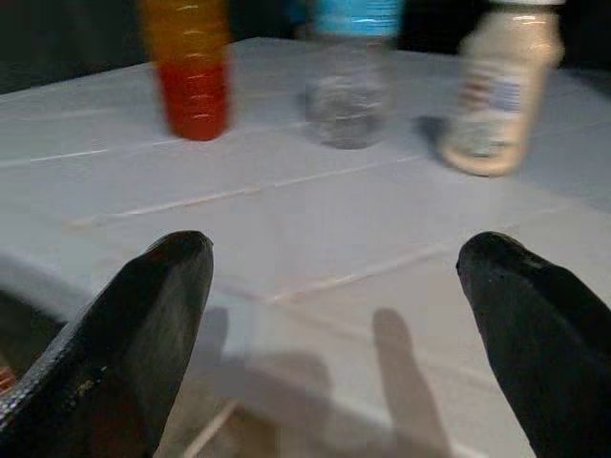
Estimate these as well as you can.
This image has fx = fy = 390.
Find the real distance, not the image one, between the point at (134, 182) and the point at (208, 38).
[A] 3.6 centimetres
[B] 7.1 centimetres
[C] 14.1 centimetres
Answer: C
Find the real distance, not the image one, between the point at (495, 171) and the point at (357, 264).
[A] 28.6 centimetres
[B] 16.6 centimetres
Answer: B
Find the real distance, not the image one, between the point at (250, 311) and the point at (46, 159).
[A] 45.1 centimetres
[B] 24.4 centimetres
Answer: B
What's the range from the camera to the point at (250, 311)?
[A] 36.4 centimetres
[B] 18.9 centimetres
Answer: B
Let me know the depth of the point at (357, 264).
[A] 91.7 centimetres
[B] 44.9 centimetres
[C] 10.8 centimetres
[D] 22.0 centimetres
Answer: D
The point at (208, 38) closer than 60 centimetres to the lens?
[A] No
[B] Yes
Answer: B
